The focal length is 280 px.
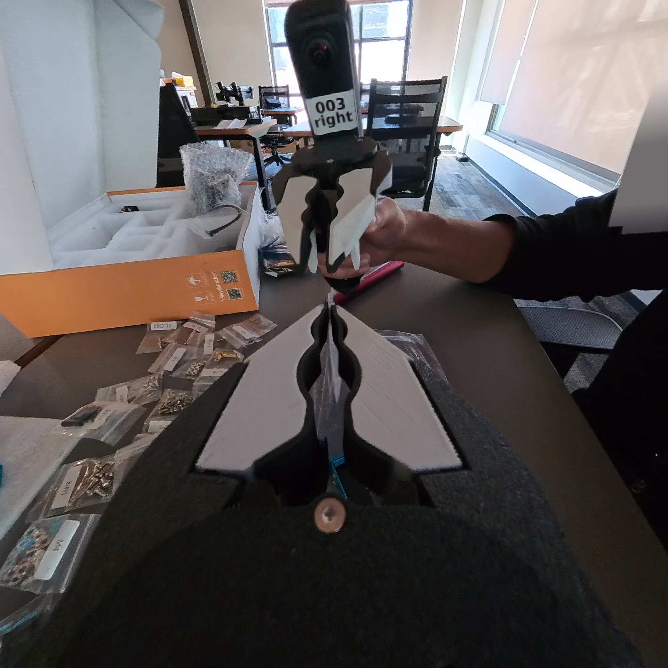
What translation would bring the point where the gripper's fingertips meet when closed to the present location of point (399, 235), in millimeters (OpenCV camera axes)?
(69, -90, 144)

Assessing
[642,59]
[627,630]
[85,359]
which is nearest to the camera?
[627,630]

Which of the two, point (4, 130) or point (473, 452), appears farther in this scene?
point (4, 130)

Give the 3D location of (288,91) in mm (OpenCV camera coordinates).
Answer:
(-617, -3297, 3807)

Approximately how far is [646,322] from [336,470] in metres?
0.33

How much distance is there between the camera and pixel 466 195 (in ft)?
10.41

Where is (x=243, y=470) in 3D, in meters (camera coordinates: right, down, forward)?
(-0.020, 0.031, 0.063)

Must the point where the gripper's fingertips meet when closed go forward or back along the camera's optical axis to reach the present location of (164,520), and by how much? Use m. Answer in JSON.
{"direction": "back", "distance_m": 0.099}

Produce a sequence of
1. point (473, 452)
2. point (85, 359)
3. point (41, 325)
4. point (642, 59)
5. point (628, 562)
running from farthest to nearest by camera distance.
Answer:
point (642, 59) → point (41, 325) → point (85, 359) → point (628, 562) → point (473, 452)

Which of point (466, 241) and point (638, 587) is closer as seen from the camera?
point (638, 587)

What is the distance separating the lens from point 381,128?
71.57 inches

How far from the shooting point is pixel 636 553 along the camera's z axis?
0.18 m

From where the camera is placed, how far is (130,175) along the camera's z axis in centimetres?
52.5

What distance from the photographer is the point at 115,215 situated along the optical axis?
0.48m

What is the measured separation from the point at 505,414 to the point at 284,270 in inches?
13.34

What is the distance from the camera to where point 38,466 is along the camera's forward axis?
0.744ft

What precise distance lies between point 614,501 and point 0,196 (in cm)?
55.9

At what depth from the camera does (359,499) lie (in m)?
0.20

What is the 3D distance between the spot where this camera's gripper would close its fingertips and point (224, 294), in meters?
0.25

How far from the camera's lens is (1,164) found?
237 millimetres

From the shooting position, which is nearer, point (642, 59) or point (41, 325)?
point (41, 325)

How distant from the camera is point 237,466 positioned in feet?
0.21

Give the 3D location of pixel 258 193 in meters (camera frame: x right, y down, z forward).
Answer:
(-0.143, -0.266, 0.530)

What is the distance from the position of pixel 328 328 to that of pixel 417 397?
63 mm

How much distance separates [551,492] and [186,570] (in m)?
0.26

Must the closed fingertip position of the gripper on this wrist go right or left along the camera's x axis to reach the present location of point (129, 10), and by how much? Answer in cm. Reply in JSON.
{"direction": "left", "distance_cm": 29.0}

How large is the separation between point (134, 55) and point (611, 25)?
3048 millimetres
